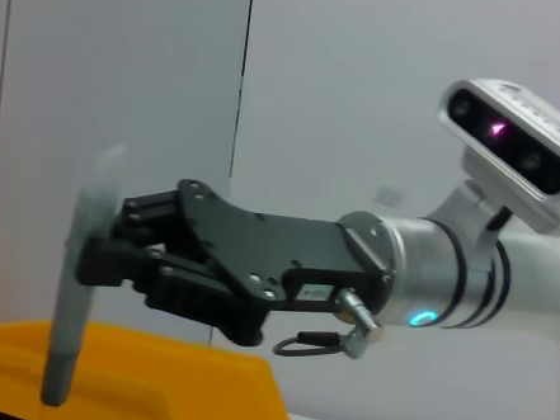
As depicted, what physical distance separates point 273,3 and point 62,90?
1.236 ft

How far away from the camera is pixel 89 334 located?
0.613 metres

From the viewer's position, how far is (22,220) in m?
0.621

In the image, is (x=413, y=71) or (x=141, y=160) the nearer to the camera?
(x=141, y=160)

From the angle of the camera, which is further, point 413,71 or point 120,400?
point 413,71

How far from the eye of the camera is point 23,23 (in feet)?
1.971

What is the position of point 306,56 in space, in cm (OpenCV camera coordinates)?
(3.1, -18.3, 93.4)

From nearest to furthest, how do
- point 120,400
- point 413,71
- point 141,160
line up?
point 120,400
point 141,160
point 413,71

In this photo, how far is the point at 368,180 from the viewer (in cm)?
90.5

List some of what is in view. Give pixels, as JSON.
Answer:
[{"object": "art knife", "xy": [74, 303]}]

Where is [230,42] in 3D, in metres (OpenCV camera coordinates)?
(-0.059, -0.198, 0.920)

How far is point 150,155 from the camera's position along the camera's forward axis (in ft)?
2.578

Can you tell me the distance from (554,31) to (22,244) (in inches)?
23.13

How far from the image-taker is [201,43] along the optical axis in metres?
0.857

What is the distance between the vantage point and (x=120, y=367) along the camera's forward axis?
0.595m

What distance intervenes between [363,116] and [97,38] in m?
0.344

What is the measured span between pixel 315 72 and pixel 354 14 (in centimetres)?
7.8

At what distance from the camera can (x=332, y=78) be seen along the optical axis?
3.030ft
